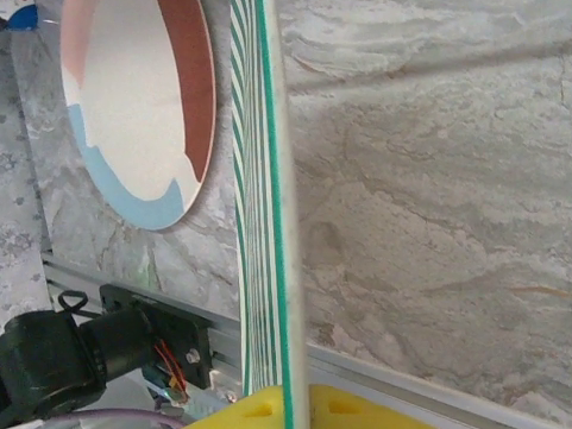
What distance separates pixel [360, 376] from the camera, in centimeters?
29 centimeters
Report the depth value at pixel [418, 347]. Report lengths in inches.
10 inches
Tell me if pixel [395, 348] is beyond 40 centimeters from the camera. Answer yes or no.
no
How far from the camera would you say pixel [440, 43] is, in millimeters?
216 millimeters
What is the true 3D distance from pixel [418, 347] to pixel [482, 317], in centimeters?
5 centimeters
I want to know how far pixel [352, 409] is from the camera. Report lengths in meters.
0.08 meters
